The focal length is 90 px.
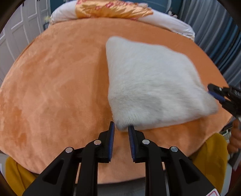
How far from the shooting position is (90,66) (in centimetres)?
23.0

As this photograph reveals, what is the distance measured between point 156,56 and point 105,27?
18.34 inches

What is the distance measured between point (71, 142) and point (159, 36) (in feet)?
2.26

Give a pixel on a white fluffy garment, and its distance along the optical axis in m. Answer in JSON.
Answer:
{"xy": [152, 84], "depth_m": 0.134}

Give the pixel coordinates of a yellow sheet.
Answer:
(210, 153)

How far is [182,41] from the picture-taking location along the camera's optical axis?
0.57 meters

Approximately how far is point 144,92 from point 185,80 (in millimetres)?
115

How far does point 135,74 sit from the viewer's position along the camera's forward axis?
0.456 ft

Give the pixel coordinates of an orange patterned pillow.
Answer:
(111, 9)

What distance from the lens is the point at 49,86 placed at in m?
0.18

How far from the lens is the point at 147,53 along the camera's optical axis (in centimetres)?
17.9

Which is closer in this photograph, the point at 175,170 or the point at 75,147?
the point at 175,170

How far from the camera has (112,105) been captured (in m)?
0.14

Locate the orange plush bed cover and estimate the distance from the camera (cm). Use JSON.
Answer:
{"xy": [60, 84], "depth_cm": 18.8}

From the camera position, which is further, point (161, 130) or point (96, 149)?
point (161, 130)

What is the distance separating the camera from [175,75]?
0.16 meters

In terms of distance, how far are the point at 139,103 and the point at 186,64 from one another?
0.653 feet

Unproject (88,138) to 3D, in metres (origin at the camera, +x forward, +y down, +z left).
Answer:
(0.144, 0.063, 0.055)

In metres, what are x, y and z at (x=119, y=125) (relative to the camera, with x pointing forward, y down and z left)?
(0.124, 0.032, 0.002)

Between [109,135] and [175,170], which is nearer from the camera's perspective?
[175,170]

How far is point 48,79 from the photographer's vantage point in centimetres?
19.5
